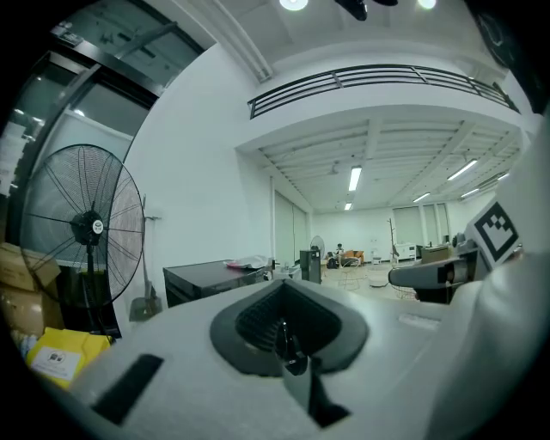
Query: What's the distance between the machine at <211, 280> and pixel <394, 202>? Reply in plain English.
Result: Somewhere around 6.90 m.
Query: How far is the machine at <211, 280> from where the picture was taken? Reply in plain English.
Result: About 0.53 m.
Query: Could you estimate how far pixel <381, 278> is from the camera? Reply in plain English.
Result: Maybe 2.60 m.
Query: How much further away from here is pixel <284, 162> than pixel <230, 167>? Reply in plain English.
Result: by 0.91 m
